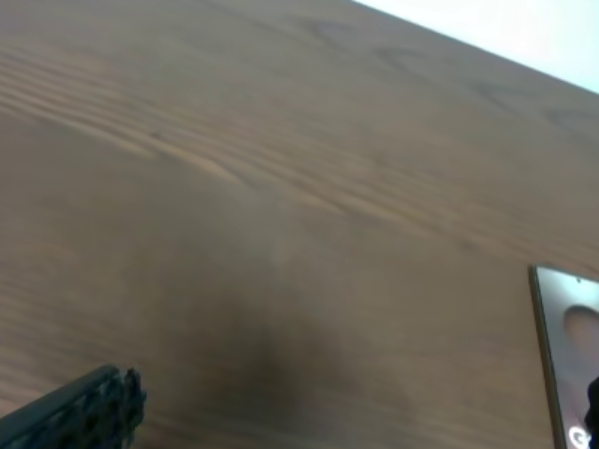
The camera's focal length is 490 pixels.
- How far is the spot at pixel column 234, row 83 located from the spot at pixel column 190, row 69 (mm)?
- 36 millimeters
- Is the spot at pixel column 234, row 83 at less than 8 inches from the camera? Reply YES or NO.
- NO
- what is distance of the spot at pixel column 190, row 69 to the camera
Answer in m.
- 0.411 meters
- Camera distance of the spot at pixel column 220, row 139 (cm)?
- 36.5 centimeters
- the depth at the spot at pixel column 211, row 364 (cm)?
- 25.7 centimeters
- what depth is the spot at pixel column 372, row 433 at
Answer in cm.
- 25.1 centimeters
